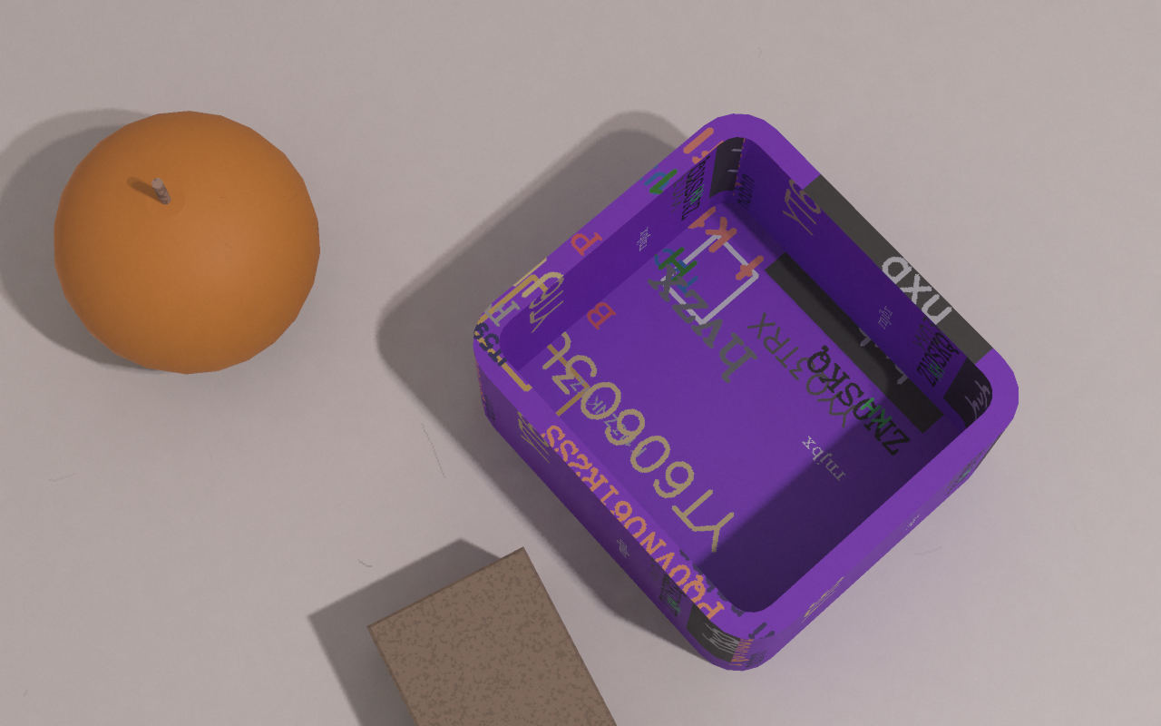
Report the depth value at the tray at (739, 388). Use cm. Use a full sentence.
Measured from the camera, the tray at (739, 388) is 53.6 cm away.
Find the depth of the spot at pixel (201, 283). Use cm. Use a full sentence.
From the lens, the spot at pixel (201, 283) is about 49.2 cm away.
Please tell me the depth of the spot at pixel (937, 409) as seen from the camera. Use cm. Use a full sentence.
The z-distance from the camera to the spot at pixel (937, 409) is 53.5 cm.
